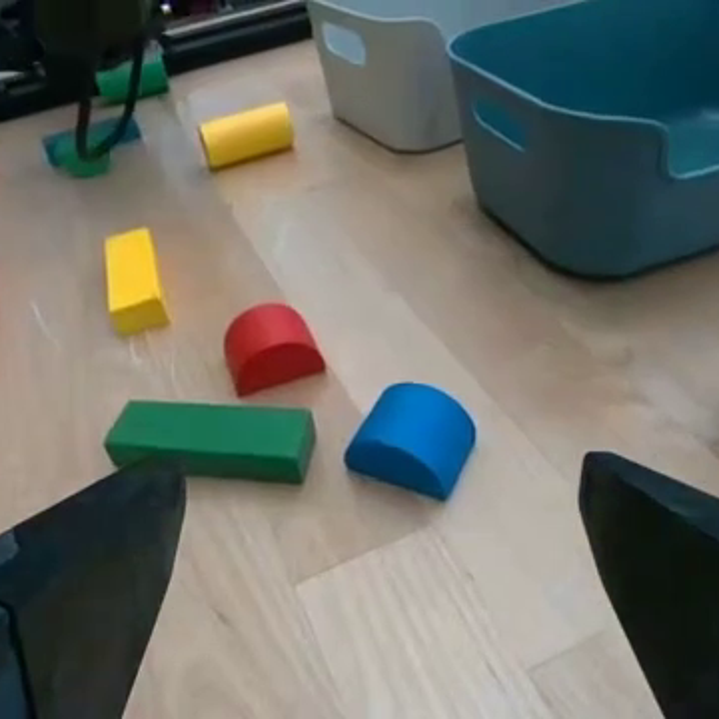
open gripper how much for the blue half-round block near <412, 438>? Roughly is fine. Say it as you would aloud.
Four centimetres
What's the biggest dimension of the green bar near <212, 440>? Roughly is fine. Say it as you would aloud.
Eight centimetres
Camera-to-blue half-round block near <412, 438> range? Roughly is fine. Say it as you would aloud.
Twenty-one centimetres
Ignore everything else; how wide is the green bar near <212, 440>? Roughly is fine. Say it as you would aloud.
Three centimetres
Tell me how wide the red block near <274, 346> is. Roughly is fine. Say it as you would aloud.
Four centimetres
